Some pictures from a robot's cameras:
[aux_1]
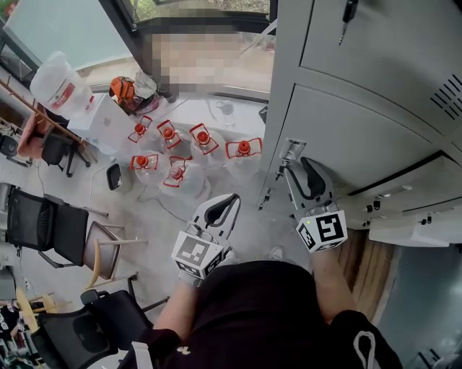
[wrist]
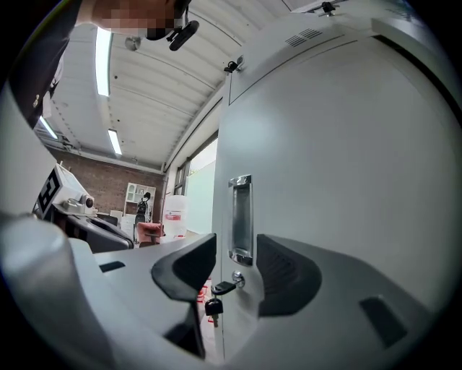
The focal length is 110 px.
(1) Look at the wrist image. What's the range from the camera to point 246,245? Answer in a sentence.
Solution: It's about 11.5 cm away.
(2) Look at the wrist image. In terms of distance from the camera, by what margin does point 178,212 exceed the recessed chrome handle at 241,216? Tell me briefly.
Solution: 94.1 cm.
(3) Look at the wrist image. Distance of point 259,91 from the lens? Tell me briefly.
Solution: About 14.5 cm.
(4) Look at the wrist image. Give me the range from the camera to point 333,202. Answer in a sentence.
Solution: The depth is 6.3 cm.
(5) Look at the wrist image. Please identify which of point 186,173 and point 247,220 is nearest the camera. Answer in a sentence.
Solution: The nearer one is point 247,220.
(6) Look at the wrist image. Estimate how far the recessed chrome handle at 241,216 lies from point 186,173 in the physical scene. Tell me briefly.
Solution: ~290.3 cm
